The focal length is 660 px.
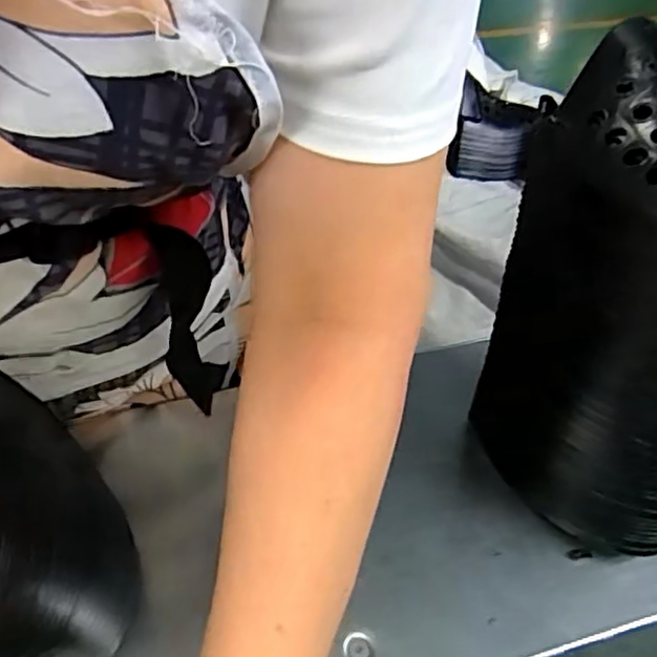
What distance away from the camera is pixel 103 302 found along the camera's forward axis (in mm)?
324

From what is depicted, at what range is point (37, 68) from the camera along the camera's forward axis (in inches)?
6.88

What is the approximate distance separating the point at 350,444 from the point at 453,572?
233mm

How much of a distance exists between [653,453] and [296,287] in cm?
23.3

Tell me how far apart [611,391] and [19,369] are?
1.052 feet

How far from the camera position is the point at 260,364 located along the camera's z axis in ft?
0.862

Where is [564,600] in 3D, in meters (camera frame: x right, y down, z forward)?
(0.147, 0.169, 0.411)

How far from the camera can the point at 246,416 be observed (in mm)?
265

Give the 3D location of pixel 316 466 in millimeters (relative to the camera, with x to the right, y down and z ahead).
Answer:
(-4, 50, 240)

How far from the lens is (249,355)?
0.271 meters

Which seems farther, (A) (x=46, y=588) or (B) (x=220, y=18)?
(A) (x=46, y=588)

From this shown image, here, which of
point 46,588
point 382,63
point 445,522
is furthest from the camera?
point 445,522

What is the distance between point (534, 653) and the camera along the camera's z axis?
1.283ft

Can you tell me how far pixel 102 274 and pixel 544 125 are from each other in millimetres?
247

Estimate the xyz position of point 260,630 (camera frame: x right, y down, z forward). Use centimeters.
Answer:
(-2.4, 10.8, 23.9)

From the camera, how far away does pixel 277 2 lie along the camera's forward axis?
0.642ft

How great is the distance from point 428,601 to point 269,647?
0.678 feet

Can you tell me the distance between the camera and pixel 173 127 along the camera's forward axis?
197mm

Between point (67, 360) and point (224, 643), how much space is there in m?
0.187

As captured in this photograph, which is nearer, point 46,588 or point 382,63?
point 382,63

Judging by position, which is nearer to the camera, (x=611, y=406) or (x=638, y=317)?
(x=638, y=317)

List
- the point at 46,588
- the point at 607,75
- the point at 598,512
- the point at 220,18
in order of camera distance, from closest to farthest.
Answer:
1. the point at 220,18
2. the point at 46,588
3. the point at 607,75
4. the point at 598,512

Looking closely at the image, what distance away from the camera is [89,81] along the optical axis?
179 mm
